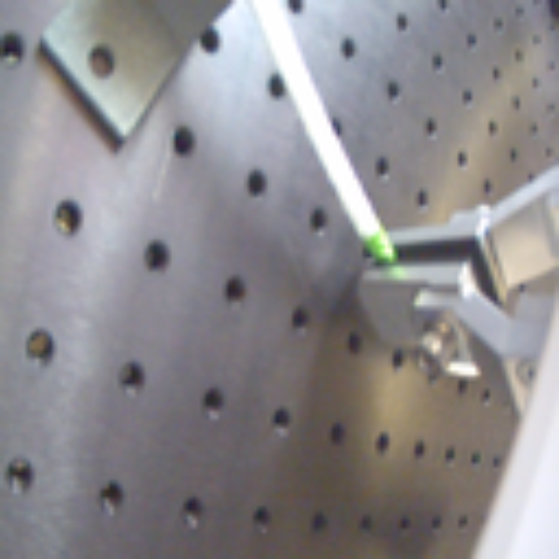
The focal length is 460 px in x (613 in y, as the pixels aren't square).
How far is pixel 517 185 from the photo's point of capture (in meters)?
0.23

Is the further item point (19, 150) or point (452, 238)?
point (452, 238)

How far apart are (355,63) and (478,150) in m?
0.08

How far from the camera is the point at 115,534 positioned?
4.34 inches

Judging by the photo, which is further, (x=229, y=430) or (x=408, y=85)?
(x=408, y=85)

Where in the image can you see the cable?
(329, 155)

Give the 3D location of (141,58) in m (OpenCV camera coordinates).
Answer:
(-0.036, -0.043, 0.108)

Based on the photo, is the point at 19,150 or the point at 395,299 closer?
the point at 19,150

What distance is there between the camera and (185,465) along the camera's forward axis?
0.12 meters

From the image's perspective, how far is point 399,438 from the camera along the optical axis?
17.4cm

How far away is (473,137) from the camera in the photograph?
0.20m

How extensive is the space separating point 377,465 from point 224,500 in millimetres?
65

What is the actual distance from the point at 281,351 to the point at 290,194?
1.43 inches

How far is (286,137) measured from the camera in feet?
0.46

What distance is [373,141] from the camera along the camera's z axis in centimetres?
16.1

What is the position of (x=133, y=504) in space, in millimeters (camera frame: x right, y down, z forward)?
(-40, 45, 113)

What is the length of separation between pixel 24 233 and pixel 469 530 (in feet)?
0.73

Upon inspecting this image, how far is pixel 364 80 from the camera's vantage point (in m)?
0.16
